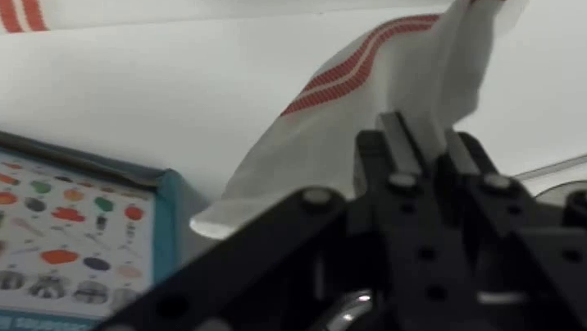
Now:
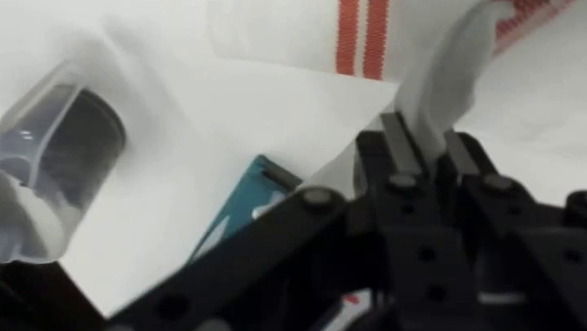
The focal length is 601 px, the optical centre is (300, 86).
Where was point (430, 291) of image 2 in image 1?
on the gripper
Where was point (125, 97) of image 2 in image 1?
out of view
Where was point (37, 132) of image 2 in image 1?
out of view
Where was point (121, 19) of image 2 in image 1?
out of view
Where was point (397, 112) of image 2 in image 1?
on the gripper
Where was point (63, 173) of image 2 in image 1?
out of view
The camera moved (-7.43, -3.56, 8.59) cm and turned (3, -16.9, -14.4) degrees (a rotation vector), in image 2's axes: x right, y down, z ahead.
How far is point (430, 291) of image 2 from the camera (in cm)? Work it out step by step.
In image 1: it moves with the camera, so can't triangulate
Depth by eye ≈ 9.0 cm
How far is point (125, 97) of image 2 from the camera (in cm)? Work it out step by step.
In image 1: out of view, so can't triangulate
Depth by eye ≈ 39.2 cm
